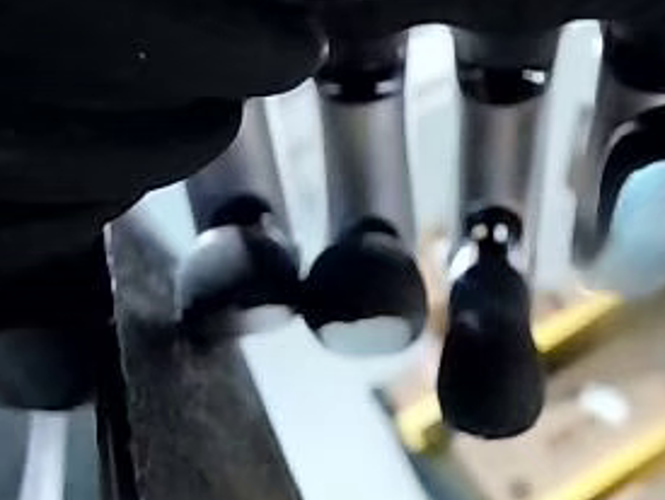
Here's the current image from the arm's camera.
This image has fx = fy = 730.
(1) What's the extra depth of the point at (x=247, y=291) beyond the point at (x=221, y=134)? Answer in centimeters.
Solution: Estimated 4.9 centimetres.
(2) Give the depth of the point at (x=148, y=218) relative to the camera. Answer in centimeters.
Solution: Depth: 13.3 centimetres.
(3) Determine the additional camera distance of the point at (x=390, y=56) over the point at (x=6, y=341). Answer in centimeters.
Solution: The point at (x=390, y=56) is farther by 2.2 centimetres.
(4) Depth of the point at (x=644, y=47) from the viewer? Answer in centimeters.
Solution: Estimated at 10.0 centimetres.
